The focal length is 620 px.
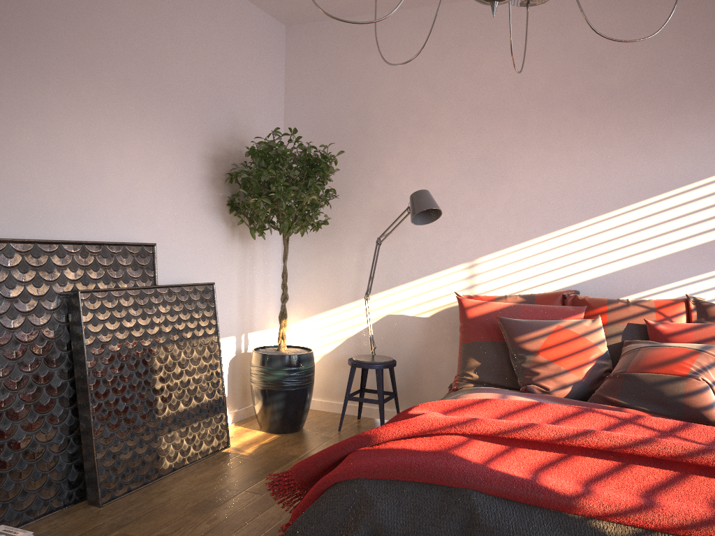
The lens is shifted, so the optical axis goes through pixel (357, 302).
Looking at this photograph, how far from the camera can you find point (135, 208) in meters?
3.38

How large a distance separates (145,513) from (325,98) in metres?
3.12

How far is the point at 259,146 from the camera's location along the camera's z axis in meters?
3.74

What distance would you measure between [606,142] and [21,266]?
3.32 metres

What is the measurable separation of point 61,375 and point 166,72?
5.94ft

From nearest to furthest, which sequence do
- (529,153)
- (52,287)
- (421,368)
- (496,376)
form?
(52,287), (496,376), (529,153), (421,368)

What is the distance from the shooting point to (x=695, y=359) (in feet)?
9.45

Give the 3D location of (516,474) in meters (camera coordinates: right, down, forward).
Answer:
(0.52, 0.57, 2.02)

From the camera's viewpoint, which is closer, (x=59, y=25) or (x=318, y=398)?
(x=59, y=25)

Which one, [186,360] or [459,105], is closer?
[186,360]

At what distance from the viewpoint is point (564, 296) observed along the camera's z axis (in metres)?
3.83

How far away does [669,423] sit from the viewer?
7.54 feet

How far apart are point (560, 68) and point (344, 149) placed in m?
1.56

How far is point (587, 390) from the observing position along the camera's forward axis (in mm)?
3135

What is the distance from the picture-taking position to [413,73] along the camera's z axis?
4.30 meters

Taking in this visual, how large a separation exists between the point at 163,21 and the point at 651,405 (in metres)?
3.26

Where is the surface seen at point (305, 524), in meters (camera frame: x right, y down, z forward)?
(-0.18, 0.77, 2.13)

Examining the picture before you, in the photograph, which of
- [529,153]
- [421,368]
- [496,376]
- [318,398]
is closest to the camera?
[496,376]

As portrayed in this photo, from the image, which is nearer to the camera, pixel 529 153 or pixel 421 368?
pixel 529 153

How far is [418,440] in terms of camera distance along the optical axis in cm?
232

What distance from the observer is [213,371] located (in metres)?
3.73

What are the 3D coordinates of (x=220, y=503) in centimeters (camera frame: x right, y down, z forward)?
(-66, 97, 298)

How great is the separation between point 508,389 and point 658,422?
114cm
